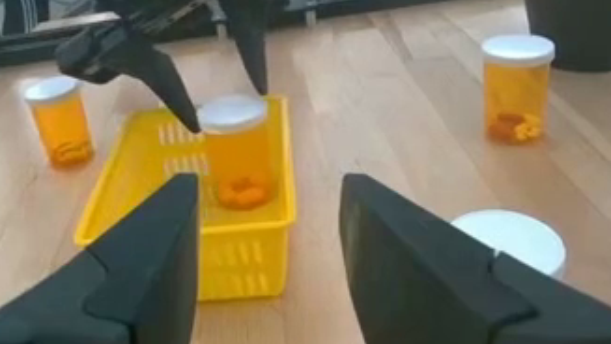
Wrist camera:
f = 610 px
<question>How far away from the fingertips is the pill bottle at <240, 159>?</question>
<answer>28.0 cm</answer>
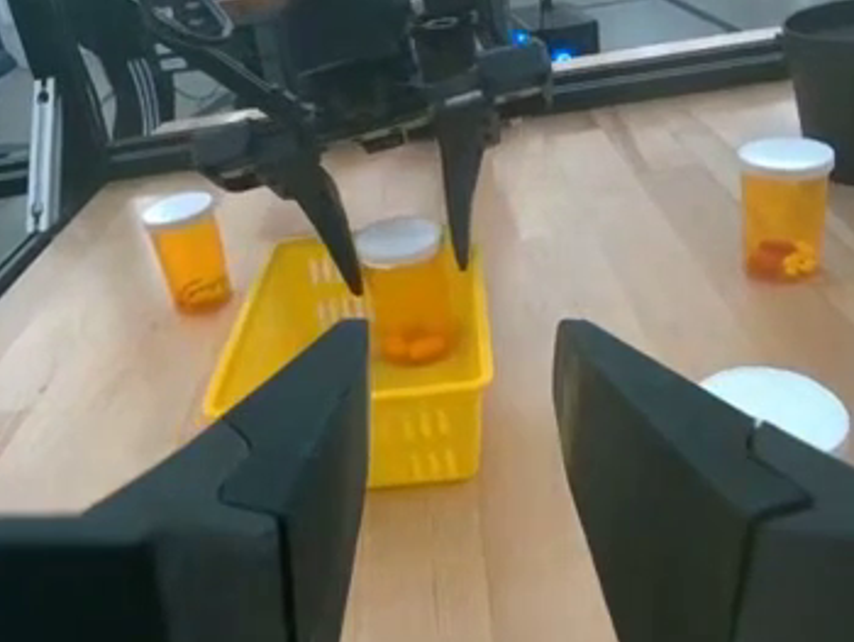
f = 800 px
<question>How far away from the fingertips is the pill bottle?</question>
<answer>27.8 cm</answer>
